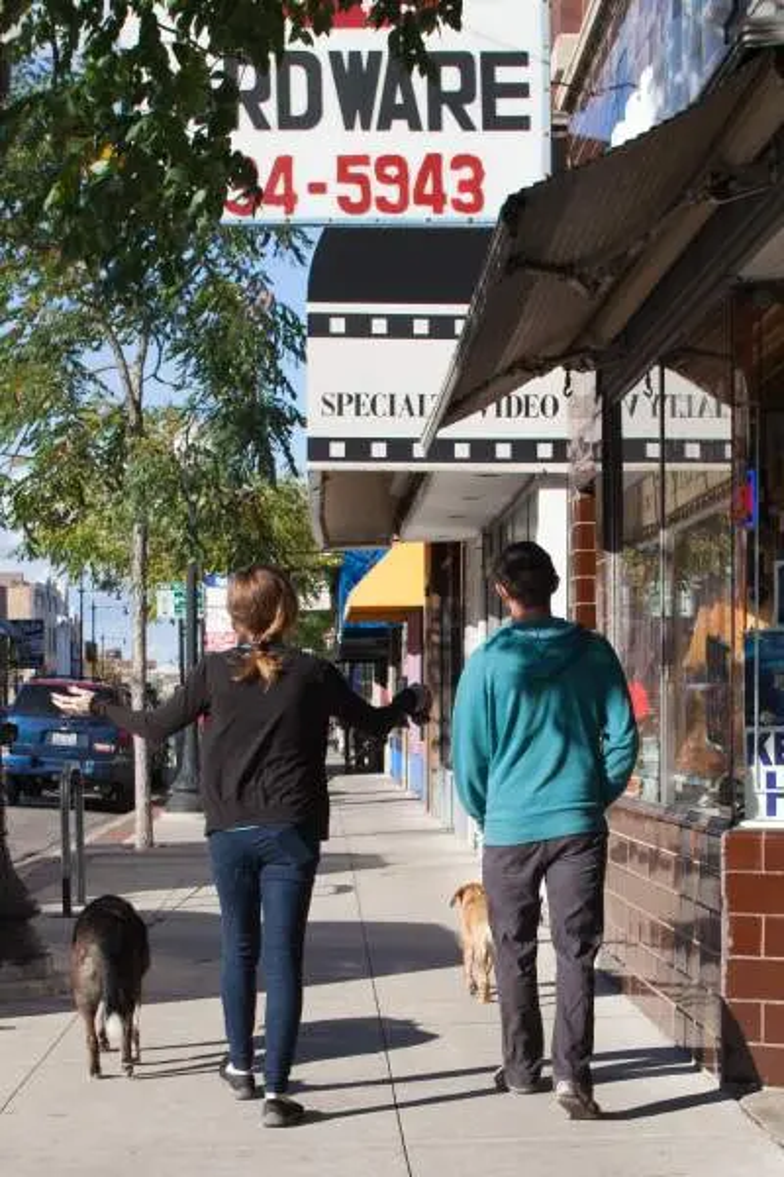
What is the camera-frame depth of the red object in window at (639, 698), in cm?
893.0
